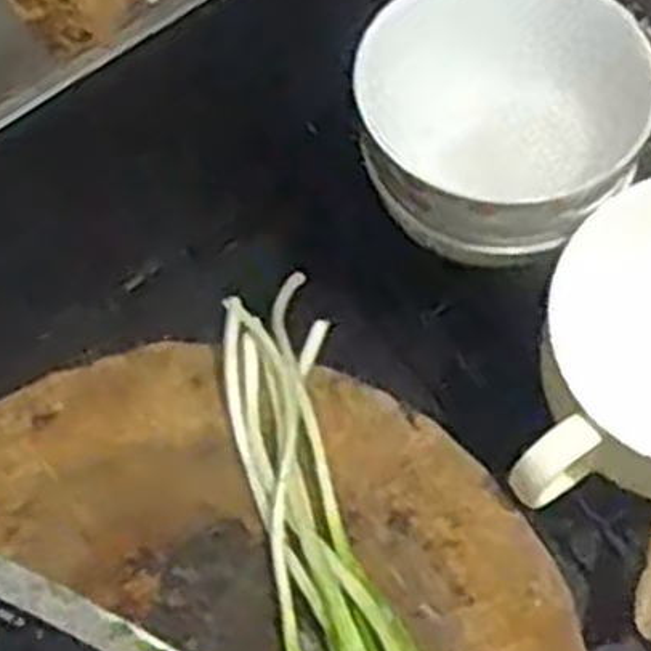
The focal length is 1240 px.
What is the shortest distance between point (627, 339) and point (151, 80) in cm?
36.8

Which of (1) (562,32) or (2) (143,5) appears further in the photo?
(2) (143,5)

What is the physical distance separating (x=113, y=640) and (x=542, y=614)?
20.2 cm

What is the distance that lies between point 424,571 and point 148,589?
131mm

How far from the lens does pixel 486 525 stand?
0.60 m

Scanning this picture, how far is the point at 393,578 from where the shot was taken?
1.918ft

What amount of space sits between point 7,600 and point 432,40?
1.106 ft

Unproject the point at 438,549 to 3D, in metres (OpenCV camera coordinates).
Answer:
(0.054, 0.108, 0.591)

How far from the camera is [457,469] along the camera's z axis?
1.991ft

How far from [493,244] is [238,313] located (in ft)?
0.42

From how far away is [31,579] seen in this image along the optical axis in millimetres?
568

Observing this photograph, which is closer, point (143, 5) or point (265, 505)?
point (265, 505)

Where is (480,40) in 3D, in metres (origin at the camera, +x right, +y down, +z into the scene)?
(0.076, -0.138, 0.625)

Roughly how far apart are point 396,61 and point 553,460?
21.2cm

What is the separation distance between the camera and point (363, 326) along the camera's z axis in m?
0.69

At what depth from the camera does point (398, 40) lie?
2.038ft

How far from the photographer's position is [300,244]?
697 mm

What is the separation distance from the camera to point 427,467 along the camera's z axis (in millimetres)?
606

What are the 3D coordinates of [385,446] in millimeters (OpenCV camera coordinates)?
(30, 60, 611)

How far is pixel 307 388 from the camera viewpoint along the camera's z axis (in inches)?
24.33
